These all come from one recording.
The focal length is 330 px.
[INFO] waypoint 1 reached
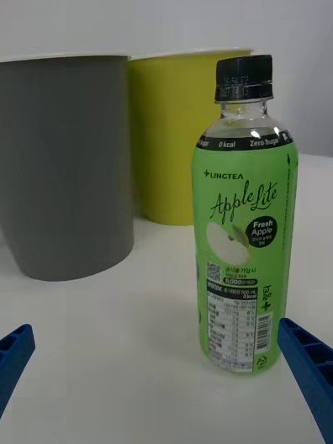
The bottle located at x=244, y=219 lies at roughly 185 millimeters from the camera.
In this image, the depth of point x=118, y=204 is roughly 380 millimeters.
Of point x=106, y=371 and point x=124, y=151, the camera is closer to point x=106, y=371.
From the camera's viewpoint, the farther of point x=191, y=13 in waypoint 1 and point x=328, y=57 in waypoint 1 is point x=328, y=57 in waypoint 1.
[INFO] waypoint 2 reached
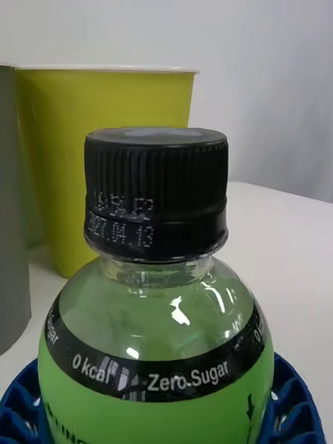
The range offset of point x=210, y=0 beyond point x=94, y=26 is 123 millimeters.
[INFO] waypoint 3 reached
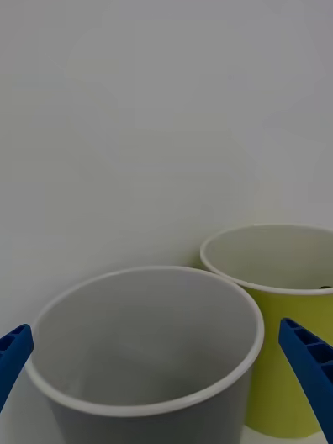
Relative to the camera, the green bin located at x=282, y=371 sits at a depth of 370 millimeters.
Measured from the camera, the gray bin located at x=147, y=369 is 395 millimeters away.
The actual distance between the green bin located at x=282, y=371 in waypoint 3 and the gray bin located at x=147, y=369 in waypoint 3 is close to 158 millimeters.
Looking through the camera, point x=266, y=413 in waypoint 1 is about 201 millimeters away.
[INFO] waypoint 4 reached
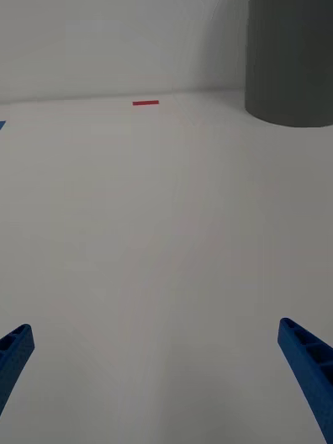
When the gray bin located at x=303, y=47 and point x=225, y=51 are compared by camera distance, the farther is point x=225, y=51.
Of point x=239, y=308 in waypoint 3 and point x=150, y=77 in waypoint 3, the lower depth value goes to point x=239, y=308 in waypoint 3.
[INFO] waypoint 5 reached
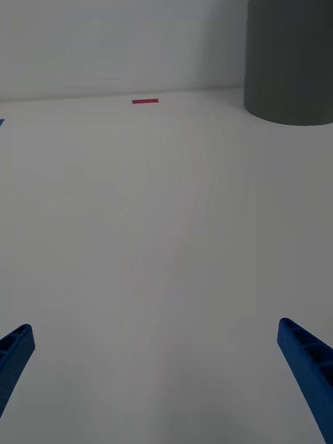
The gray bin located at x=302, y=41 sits 420 millimeters from the camera.
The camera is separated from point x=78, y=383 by 191 millimeters.
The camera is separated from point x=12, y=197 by 352 millimeters.
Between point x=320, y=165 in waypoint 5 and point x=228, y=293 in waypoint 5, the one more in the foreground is point x=228, y=293 in waypoint 5.
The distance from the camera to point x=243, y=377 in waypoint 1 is 229 millimeters.
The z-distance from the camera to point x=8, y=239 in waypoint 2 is 261 millimeters.
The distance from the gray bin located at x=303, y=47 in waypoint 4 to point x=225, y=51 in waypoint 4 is 183 millimeters.
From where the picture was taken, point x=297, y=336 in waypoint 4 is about 125 millimeters away.
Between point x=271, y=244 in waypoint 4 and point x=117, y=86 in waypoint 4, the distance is 439 millimeters.
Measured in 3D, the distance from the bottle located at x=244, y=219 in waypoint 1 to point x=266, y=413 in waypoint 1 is 124 millimeters.
